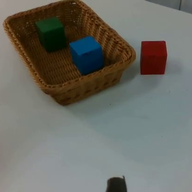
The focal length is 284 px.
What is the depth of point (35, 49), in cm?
65.3
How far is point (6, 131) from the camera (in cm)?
51.1
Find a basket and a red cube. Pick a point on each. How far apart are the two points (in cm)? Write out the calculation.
Basket: pixel (86, 89), depth ≈ 52.7 cm
Red cube: pixel (154, 56), depth ≈ 55.6 cm
Difference across the image ≈ 14.7 cm
Depth difference = 55.6 - 52.7 = 2.9 cm
Distance = √(difference across the image² + depth difference²) = √(14.7² + 2.9²) = 15.0 cm
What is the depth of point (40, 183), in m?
0.44
